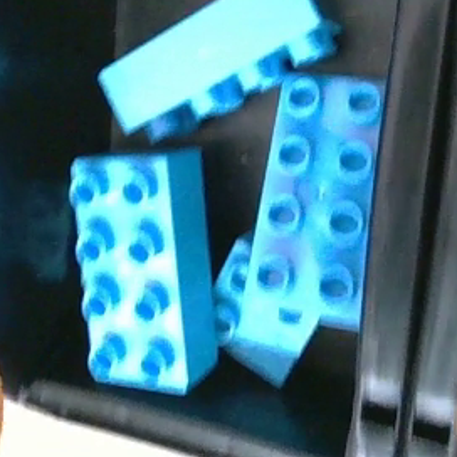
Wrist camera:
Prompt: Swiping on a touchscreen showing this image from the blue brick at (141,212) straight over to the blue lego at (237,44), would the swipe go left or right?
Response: right

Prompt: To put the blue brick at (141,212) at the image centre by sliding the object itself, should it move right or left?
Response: right

